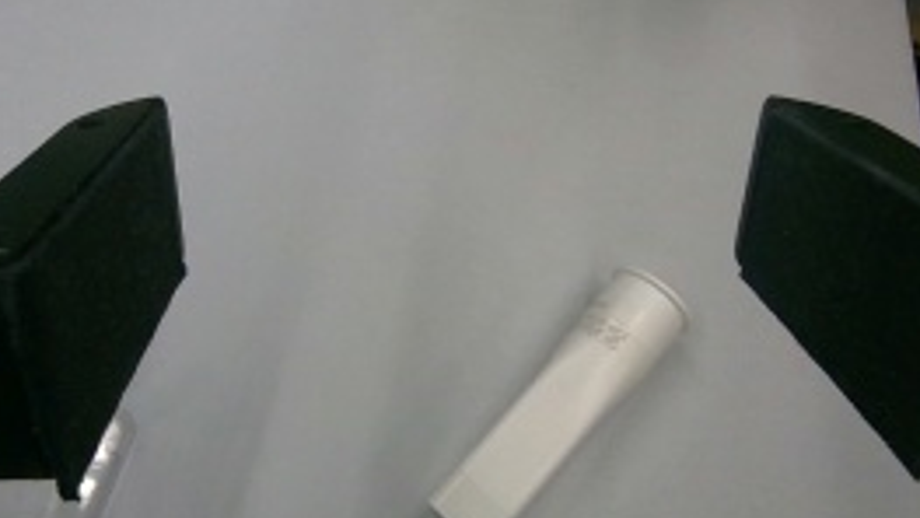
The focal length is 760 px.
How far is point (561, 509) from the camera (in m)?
0.21
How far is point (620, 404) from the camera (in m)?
0.23
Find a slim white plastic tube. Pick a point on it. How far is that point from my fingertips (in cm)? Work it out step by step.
Where the fingertips would meet: at (438, 142), depth ≈ 10.8 cm
Slim white plastic tube: at (634, 320), depth ≈ 21.4 cm
Forward = object depth − fingertip depth = 21.4 − 10.8 = 10.6 cm
Right of the fingertips ≈ 6.0 cm
Down from the fingertips ≈ 4.5 cm
Straight-line distance = √(forward² + right² + down²) = √(10.6² + 6.0² + 4.5²) = 13.0 cm
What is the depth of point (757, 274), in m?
0.10
